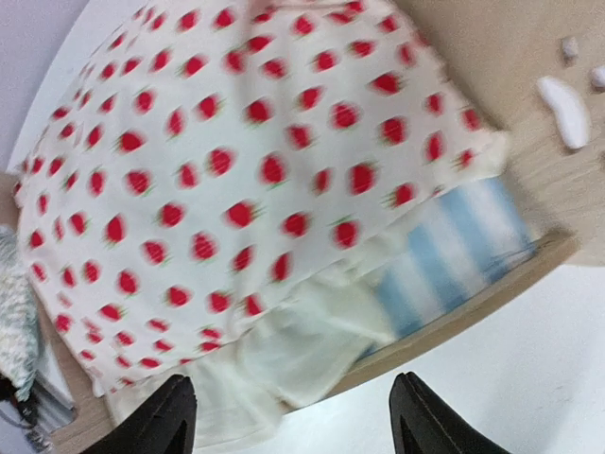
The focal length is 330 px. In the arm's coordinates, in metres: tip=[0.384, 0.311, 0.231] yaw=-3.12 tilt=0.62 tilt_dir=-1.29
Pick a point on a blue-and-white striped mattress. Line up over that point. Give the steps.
Blue-and-white striped mattress: at (458, 222)
Going straight down, the gripper lands at: (335, 309)
Gap right in the image ≈ 0.077 m
Gap up in the image ≈ 0.062 m
Image right, in the arm's axes = (cos(yaw), sin(yaw)) = (cos(-3.12), sin(-3.12)) = (-1.000, -0.022)
Image up, in the arm's axes = (-sin(yaw), cos(yaw)) = (0.022, -1.000)
Move = gap right · image right + gap up · image up = 0.077 · (-1.000, -0.022) + 0.062 · (0.022, -1.000) = (-0.076, -0.064) m
New position = tip + move = (0.384, 0.311) + (-0.076, -0.064) = (0.308, 0.247) m
Distance to move = √((-0.076)² + (-0.064)²) = 0.099 m
Lined up to begin with (within 0.02 m)? 0.099 ≥ 0.02, so no
